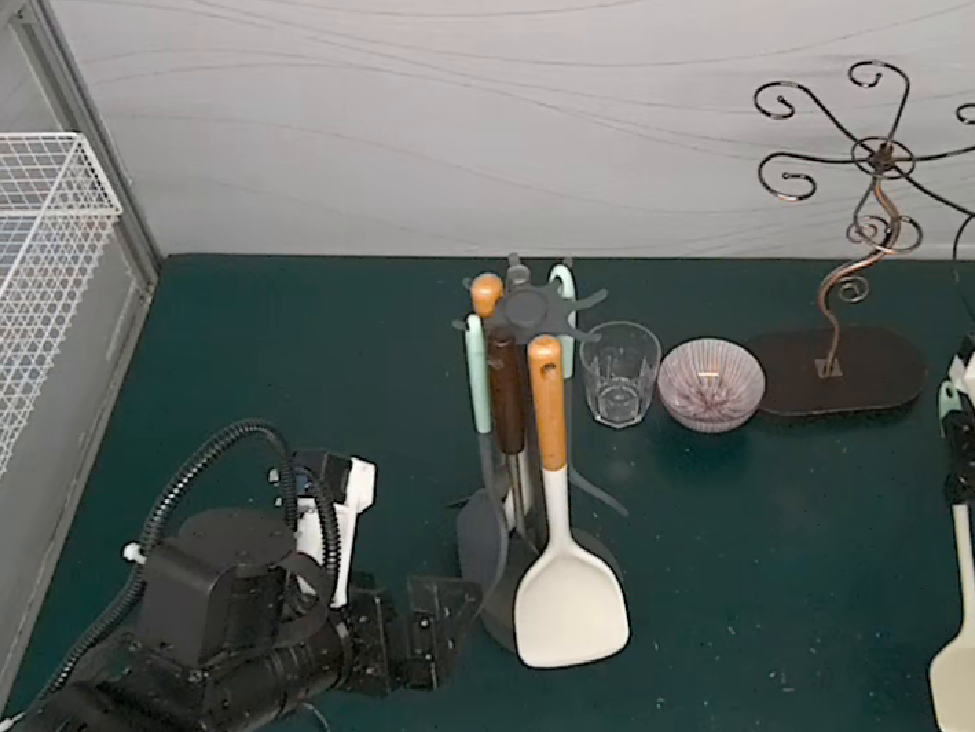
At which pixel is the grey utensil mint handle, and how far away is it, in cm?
(481, 513), 88.5 cm
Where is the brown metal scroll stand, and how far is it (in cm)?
(829, 369), 111.1 cm
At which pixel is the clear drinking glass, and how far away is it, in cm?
(618, 357), 108.5 cm
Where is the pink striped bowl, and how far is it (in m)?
(711, 384), 1.101 m
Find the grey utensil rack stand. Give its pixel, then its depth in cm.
(532, 311), 64.8 cm
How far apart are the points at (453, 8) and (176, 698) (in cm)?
71.8
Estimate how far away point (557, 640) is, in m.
0.83
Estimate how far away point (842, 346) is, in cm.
108.1
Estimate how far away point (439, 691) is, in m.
0.61
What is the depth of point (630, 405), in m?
1.07
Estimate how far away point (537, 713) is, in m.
0.89
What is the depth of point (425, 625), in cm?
60.0
